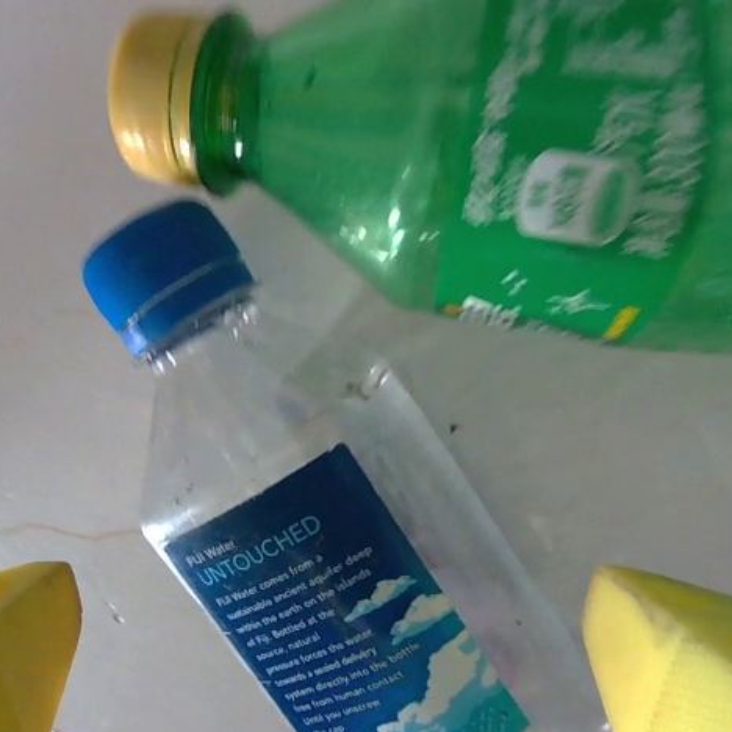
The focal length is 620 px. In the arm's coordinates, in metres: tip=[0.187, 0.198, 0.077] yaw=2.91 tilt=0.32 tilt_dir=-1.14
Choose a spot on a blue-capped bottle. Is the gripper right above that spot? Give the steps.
Blue-capped bottle: at (312, 509)
Spot straight below the gripper: (342, 567)
Offset right in the image ≈ -0.005 m
Offset up in the image ≈ 0.010 m
Image right, in the arm's axes = (cos(yaw), sin(yaw)) = (cos(2.91), sin(2.91)) = (-0.973, 0.230)
Image up, in the arm's axes = (-sin(yaw), cos(yaw)) = (-0.230, -0.973)
Move = offset right × image right + offset up × image up = -0.005 × (-0.973, 0.230) + 0.010 × (-0.230, -0.973) = (0.003, -0.011) m
Target = tip + move = (0.187, 0.198) + (0.003, -0.011) = (0.190, 0.187) m
Length of the move = √(0.003² + (-0.011)²) = 0.011 m
Lined up (within 0.02 m)? 0.011 < 0.02, so yes
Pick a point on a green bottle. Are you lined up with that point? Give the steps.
Green bottle: at (588, 168)
Spot straight below the gripper: (342, 567)
Offset right in the image ≈ 0.032 m
Offset up in the image ≈ 0.062 m
Image right, in the arm's axes = (cos(yaw), sin(yaw)) = (cos(2.91), sin(2.91)) = (-0.973, 0.230)
Image up, in the arm's axes = (-sin(yaw), cos(yaw)) = (-0.230, -0.973)
Move = offset right × image right + offset up × image up = 0.032 × (-0.973, 0.230) + 0.062 × (-0.230, -0.973) = (-0.045, -0.053) m
Target = tip + move = (0.187, 0.198) + (-0.045, -0.053) = (0.142, 0.145) m
Length of the move = √((-0.045)² + (-0.053)²) = 0.070 m
Lined up (within 0.02 m)? 0.070 ≥ 0.02, so no
